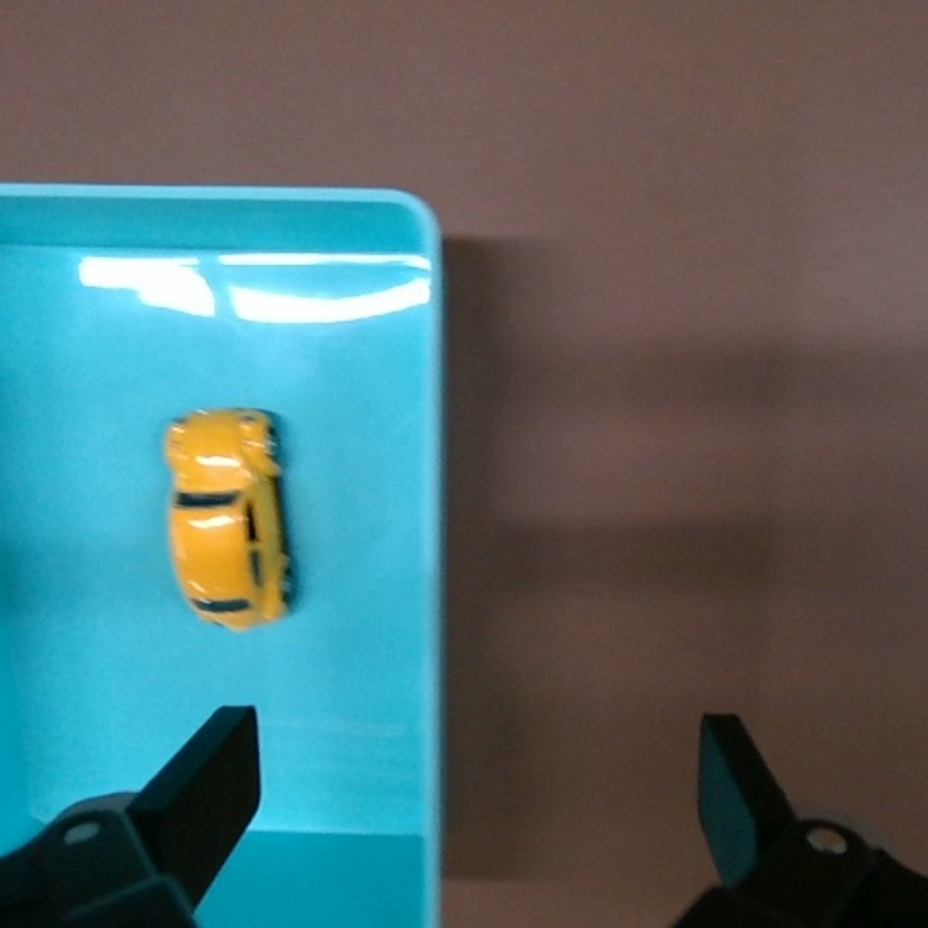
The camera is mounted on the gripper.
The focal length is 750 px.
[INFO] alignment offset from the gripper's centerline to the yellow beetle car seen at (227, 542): 11.7 centimetres to the left, then 1.9 centimetres up
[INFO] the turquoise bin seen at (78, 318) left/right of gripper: left
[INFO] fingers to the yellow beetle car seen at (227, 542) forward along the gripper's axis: 15.4 centimetres
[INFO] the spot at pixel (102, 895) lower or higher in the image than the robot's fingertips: lower
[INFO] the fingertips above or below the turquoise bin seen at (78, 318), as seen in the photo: below
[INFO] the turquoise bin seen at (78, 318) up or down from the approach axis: up
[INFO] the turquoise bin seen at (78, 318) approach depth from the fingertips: 19.2 centimetres
